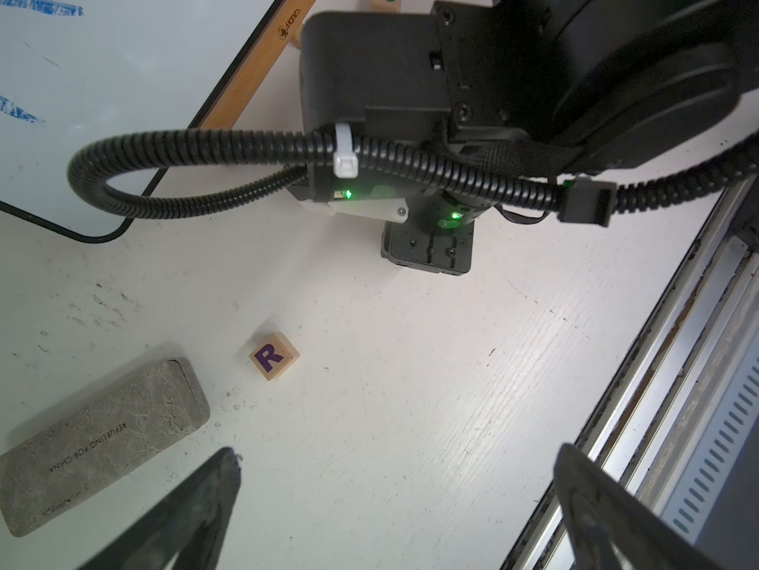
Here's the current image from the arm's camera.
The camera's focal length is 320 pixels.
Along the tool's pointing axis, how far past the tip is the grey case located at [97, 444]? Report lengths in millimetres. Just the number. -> 122
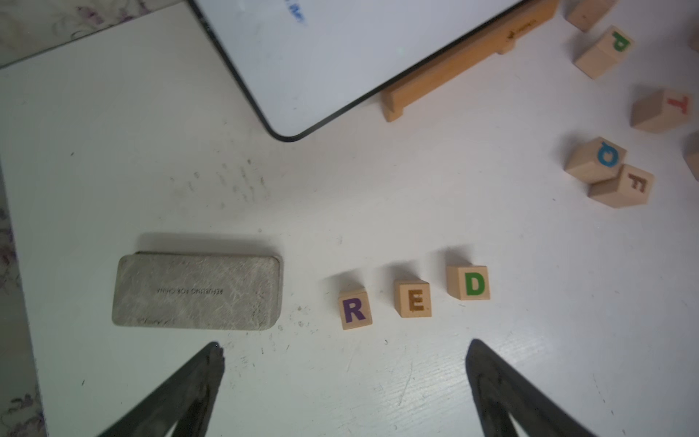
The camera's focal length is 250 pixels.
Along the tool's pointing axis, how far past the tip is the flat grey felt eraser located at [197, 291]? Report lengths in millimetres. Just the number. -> 121
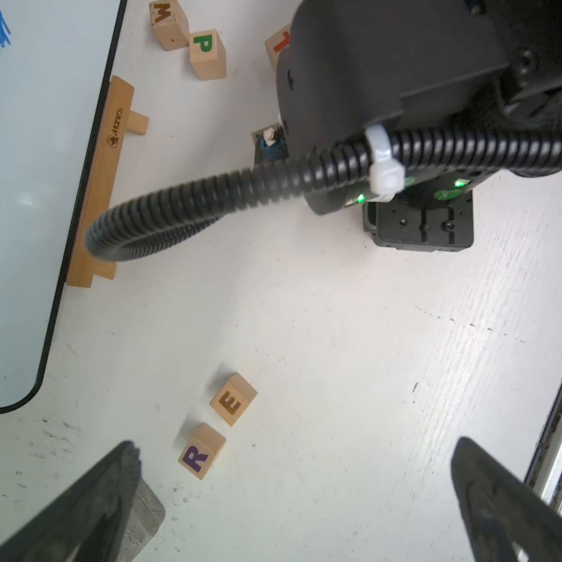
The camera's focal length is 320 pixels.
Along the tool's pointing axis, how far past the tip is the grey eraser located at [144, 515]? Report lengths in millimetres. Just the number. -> 115
